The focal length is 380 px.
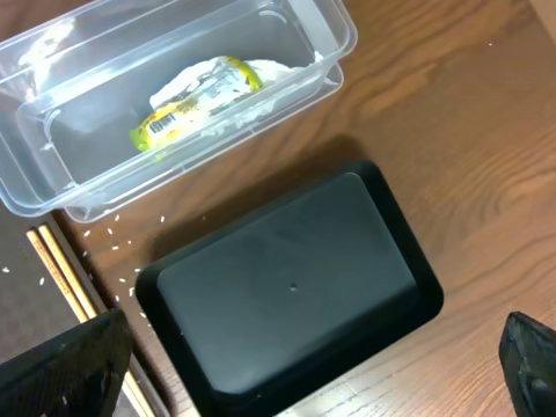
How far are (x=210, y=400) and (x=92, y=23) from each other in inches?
14.74

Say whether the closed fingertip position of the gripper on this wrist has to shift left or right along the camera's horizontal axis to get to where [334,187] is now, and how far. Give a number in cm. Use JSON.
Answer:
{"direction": "right", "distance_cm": 5.5}

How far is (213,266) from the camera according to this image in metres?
0.405

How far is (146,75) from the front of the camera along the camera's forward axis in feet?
1.355

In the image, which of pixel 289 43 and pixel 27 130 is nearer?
pixel 27 130

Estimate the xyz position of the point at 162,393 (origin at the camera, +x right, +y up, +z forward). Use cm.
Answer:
(-11.7, -19.0, 39.7)

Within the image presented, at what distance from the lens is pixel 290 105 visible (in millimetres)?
418

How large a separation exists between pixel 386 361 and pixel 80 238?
0.353 metres

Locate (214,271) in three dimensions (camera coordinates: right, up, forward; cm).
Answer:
(-6.5, -6.7, 40.5)

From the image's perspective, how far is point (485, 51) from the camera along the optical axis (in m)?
0.437

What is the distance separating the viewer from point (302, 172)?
1.370 feet

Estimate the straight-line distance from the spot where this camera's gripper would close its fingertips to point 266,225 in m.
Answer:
0.316

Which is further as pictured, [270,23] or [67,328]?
[270,23]

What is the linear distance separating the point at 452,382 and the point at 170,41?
493 mm

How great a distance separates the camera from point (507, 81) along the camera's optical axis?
1.432 ft

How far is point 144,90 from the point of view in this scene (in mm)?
412

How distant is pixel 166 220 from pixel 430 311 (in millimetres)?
298

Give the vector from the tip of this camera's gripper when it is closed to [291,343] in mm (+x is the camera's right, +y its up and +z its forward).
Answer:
(7, -111, 309)

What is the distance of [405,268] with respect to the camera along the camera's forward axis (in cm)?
41.3

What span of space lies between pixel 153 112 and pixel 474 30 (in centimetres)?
38.7

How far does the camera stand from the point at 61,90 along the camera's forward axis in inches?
15.54

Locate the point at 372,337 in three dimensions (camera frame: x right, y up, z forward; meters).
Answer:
(0.104, -0.142, 0.405)

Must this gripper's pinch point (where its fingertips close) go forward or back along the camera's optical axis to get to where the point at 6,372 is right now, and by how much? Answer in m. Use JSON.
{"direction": "back", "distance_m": 0.027}

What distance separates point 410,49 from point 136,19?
0.982 feet
